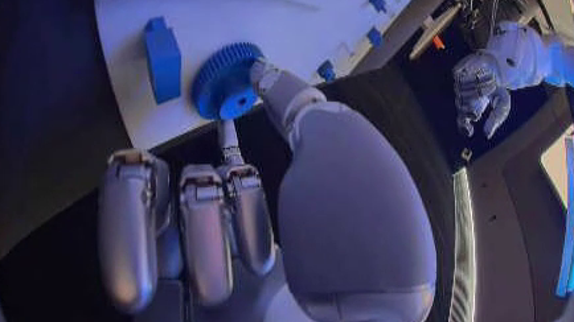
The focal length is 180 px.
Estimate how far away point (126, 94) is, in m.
0.074
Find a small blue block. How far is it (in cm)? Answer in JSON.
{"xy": [163, 60], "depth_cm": 5.4}
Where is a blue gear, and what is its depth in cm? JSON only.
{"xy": [225, 81], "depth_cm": 11.1}
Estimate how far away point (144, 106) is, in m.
0.091
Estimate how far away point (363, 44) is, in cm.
26.5
